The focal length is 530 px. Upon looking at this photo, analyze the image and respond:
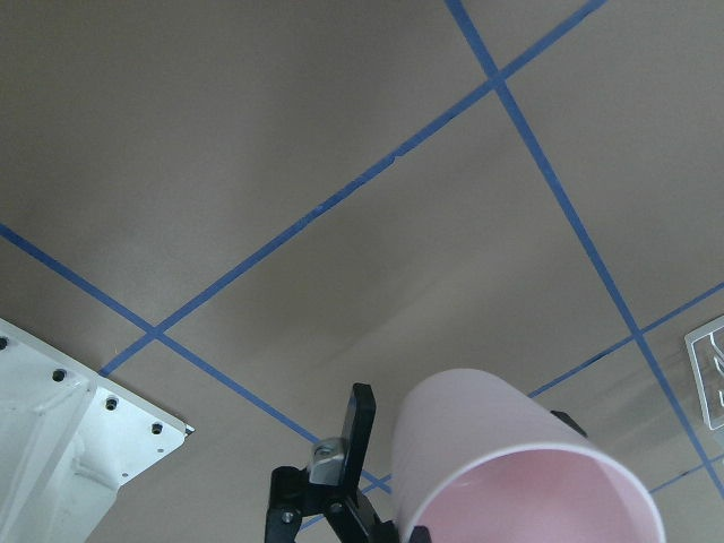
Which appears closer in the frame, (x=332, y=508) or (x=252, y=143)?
(x=332, y=508)

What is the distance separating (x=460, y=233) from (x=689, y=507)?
0.80 m

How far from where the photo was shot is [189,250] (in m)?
0.47

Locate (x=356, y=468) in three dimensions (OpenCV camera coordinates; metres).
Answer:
(-0.003, 0.119, 0.321)

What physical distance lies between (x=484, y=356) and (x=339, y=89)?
1.176 feet

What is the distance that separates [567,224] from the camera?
53.1 centimetres

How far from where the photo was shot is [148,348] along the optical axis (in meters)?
0.53

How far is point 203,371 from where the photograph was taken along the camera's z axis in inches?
22.05

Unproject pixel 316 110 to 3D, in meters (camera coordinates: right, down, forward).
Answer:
(-0.037, -0.132, 0.422)

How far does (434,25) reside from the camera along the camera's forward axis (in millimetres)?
400

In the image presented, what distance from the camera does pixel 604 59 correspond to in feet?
1.44

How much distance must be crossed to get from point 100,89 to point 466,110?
28.7cm

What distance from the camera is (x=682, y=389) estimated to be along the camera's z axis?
73.1 centimetres

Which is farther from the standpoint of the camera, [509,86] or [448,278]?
[448,278]

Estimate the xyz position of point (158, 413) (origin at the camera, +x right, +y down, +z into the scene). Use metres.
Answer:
(-0.223, 0.152, 0.577)

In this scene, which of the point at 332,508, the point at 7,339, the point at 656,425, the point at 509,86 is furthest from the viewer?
the point at 656,425

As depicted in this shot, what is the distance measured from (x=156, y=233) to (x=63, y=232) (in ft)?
0.24

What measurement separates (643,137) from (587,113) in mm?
67

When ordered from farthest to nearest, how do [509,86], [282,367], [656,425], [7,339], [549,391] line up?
[656,425] > [549,391] > [282,367] > [7,339] > [509,86]

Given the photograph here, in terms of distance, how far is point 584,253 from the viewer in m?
0.56

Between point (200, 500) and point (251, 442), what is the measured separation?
0.421 feet

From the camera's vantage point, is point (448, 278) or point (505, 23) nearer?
point (505, 23)

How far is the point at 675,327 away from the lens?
650mm
